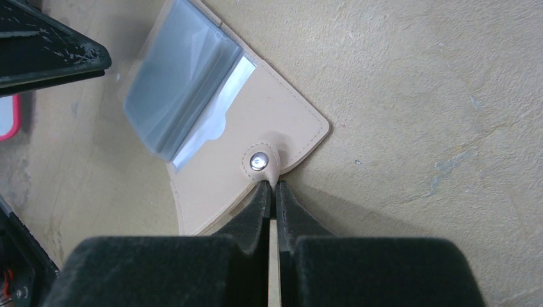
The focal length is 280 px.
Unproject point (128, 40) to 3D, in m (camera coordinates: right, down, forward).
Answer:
(-0.127, -0.101, 0.236)

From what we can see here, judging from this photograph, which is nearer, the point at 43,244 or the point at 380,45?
the point at 380,45

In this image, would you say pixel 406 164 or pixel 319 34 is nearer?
pixel 406 164

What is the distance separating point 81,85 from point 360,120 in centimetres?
28.8

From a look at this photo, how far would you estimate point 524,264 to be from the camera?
3.95 inches

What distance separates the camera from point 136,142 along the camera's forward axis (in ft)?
0.750

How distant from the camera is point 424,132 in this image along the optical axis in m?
0.118

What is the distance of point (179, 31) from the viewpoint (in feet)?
0.591

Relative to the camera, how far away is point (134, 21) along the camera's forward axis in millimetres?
231

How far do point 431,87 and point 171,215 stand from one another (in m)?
0.183

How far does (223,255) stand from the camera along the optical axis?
1.31 inches

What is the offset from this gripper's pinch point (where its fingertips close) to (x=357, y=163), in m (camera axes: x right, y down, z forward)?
(0.040, -0.013, -0.017)

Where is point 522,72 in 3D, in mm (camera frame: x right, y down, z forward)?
(90, -32, 101)

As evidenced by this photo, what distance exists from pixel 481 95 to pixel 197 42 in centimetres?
15.1

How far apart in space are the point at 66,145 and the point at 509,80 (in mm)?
369

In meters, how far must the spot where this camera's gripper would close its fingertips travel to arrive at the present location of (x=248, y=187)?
0.020

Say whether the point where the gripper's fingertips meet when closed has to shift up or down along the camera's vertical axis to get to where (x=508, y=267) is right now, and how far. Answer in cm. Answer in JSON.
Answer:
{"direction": "down", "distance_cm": 2.6}

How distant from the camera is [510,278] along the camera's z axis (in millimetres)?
102

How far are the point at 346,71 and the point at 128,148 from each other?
191mm

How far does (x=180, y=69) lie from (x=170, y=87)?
0.014 metres

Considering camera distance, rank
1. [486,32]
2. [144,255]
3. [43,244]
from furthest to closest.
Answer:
[43,244]
[486,32]
[144,255]

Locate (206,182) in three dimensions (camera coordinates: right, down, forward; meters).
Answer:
(-0.046, 0.016, 0.182)

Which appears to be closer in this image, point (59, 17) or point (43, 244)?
point (59, 17)

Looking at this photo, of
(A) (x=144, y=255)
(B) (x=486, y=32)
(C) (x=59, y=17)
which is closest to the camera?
(A) (x=144, y=255)

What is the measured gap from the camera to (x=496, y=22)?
0.345ft

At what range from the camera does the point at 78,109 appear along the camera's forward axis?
0.927 ft

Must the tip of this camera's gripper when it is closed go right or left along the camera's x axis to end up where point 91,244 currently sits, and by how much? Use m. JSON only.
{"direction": "left", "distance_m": 0.021}
